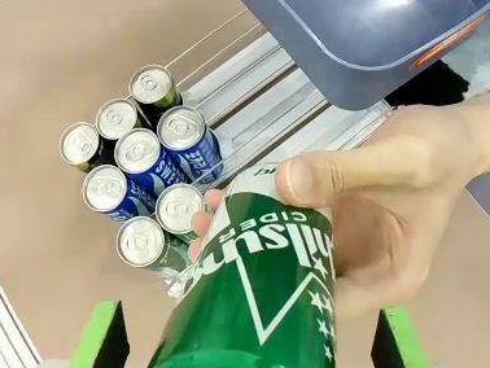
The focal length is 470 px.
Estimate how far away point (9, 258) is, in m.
0.63
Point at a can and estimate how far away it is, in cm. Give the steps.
Position in the image: (184, 134)
Endpoints: (177, 157), (210, 130)
Size in pixels = √((210 − 177)² + (157 − 130)²) = 43 px
True size ≈ 4.6 cm
Depth = focal length × true size / size in pixels = 470 × 4.6 / 43 = 50.3 cm
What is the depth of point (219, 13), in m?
0.69
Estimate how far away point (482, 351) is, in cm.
51.3
